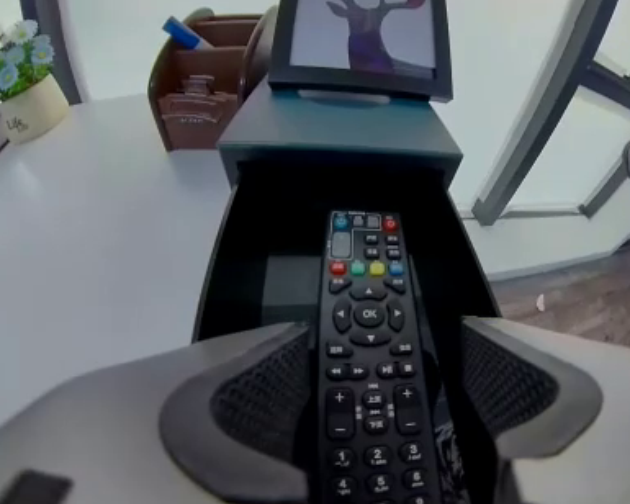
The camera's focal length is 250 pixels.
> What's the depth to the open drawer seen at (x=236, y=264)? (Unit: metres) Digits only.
0.132
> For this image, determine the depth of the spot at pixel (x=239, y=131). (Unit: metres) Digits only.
0.138
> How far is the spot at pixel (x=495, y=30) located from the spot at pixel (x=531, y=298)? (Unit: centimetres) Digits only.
117.2
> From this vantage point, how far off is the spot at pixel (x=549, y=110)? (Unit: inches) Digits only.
19.2
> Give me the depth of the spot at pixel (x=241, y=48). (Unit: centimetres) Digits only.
19.0
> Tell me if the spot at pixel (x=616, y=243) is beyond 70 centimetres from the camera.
Yes.
